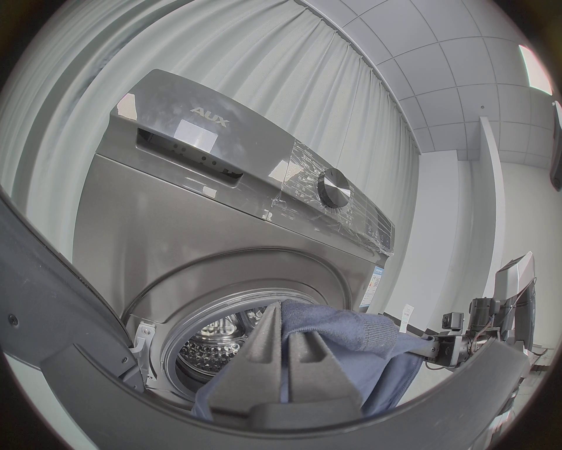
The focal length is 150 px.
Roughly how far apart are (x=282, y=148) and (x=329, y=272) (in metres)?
0.224

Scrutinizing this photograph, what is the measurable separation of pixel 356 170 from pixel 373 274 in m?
1.010

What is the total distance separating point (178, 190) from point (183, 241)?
5.5cm

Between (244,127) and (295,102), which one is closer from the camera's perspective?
(244,127)

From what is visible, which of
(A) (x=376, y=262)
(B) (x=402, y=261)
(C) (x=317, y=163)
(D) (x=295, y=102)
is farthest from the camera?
(B) (x=402, y=261)

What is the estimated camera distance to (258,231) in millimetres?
187

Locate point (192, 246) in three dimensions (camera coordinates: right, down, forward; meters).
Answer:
(-0.098, 0.025, 0.155)

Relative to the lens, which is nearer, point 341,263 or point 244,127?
point 244,127

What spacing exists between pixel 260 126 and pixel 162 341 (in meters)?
0.321

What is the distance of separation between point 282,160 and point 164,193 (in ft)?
0.470

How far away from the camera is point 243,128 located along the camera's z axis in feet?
0.522

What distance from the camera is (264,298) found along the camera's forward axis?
0.673ft

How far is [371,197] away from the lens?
1.240 meters

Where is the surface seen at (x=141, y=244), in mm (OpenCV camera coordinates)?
(-150, 22, 128)

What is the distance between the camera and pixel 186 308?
0.164 meters

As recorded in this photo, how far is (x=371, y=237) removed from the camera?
11.58 inches

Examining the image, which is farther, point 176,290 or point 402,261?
point 402,261

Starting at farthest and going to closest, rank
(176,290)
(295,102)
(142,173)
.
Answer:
1. (295,102)
2. (176,290)
3. (142,173)

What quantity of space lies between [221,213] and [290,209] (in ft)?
0.288

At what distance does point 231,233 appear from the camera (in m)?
0.172

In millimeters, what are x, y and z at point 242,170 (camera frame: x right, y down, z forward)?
(-41, -59, 157)

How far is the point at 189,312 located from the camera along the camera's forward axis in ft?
0.540

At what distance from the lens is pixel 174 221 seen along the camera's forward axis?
142mm
